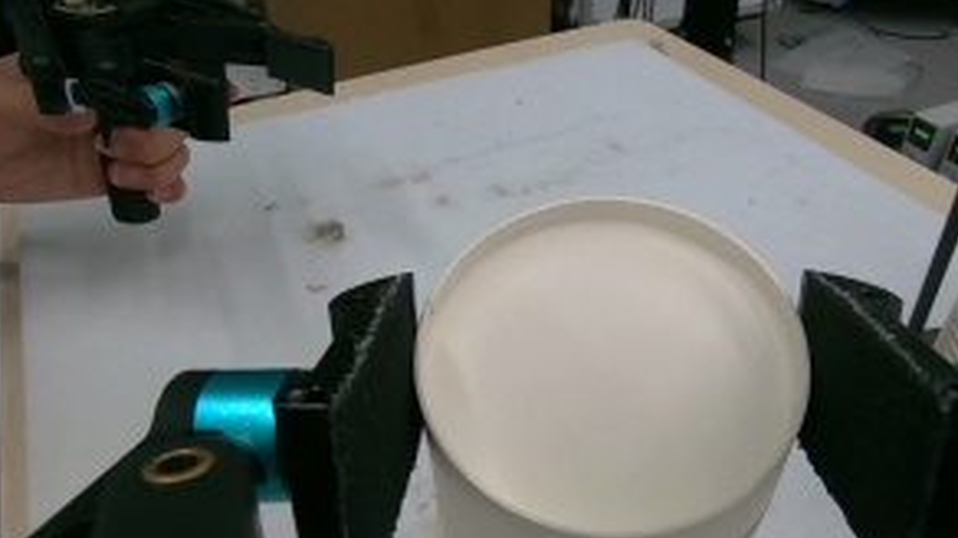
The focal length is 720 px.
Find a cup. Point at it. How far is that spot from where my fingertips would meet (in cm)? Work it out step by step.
Where the fingertips would meet: at (607, 408), depth ~ 11.2 cm
Cup: at (611, 342), depth ~ 9.8 cm
Forward = object depth - fingertip depth = 9.8 - 11.2 = -1.4 cm
Right of the fingertips ~ 0.0 cm
Down from the fingertips ~ -1.0 cm
Distance = sqrt(forward**2 + right**2 + down**2) = sqrt((-1.4)**2 + 0.0**2 + (-1.0)**2) = 1.7 cm
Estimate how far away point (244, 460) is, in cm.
7.0
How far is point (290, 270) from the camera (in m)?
0.406
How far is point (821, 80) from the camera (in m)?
2.185
